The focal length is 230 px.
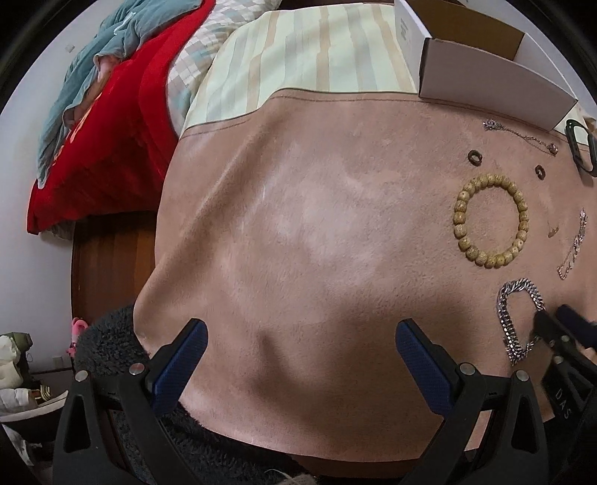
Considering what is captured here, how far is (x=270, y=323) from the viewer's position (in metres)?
0.167

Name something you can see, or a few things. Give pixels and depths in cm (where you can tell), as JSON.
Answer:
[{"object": "box", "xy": [485, 86]}, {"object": "cloth", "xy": [298, 243], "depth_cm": 16.8}]

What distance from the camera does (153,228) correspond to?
0.813 metres

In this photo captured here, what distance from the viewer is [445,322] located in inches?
5.25

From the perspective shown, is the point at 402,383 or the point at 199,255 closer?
the point at 402,383

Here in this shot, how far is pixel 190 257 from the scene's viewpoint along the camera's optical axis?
18.4 cm

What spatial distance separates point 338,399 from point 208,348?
0.118m

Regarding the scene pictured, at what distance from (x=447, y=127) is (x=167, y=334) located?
0.324 metres

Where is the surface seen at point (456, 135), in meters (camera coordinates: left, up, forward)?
(-0.133, 0.100, 0.143)

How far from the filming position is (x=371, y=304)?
0.492 ft

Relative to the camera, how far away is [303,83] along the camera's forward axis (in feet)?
0.585

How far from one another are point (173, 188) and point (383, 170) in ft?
0.672

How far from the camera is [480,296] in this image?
12.7 cm

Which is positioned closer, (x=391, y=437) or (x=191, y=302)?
(x=391, y=437)

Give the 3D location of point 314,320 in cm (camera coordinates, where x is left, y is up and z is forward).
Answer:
(-1.0, -4.8, 15.9)

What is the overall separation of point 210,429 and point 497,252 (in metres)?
0.301

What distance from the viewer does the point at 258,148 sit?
17.5cm

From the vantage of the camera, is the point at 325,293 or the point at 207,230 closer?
the point at 325,293
